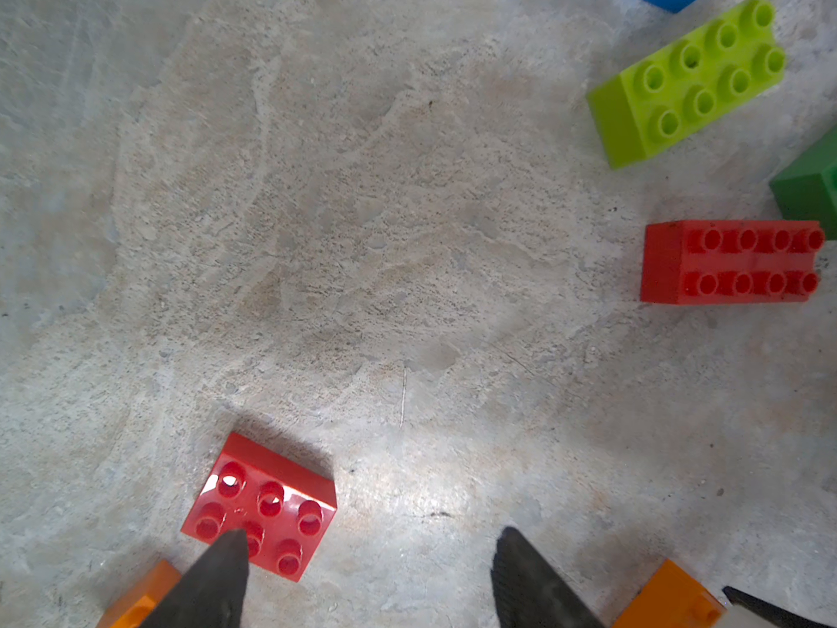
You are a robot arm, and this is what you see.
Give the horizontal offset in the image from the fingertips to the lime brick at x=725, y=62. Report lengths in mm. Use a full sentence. Measured sideways from the fingers, the position of the lime brick at x=725, y=62 is 131 mm right.
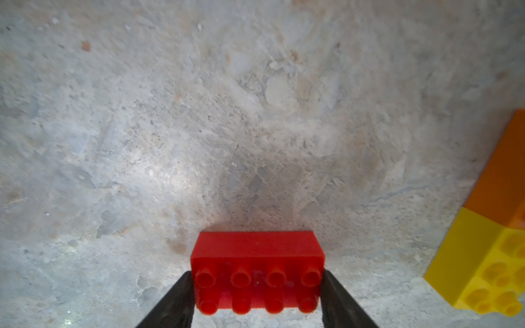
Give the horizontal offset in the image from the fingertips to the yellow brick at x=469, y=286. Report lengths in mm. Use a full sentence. Measured sideways from the fingers, the position of the yellow brick at x=469, y=286 is 106 mm right.
